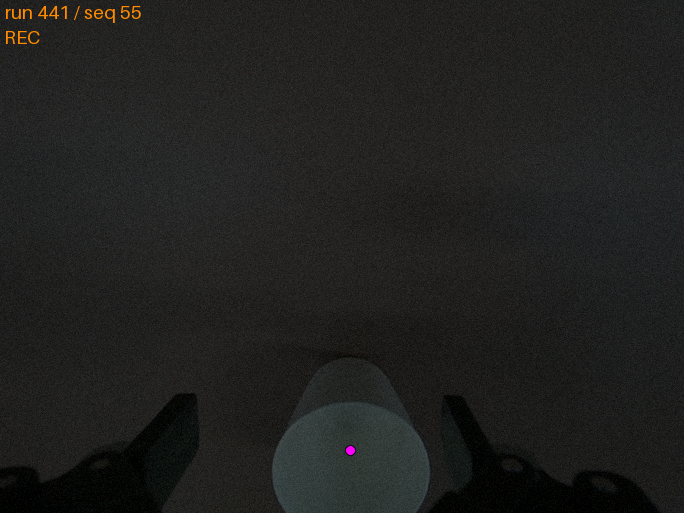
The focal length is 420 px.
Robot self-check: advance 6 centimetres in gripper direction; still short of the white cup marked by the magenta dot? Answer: yes
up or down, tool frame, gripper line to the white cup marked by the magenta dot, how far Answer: down 7.0 centimetres
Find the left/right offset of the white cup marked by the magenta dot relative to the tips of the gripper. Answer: right 1.3 centimetres
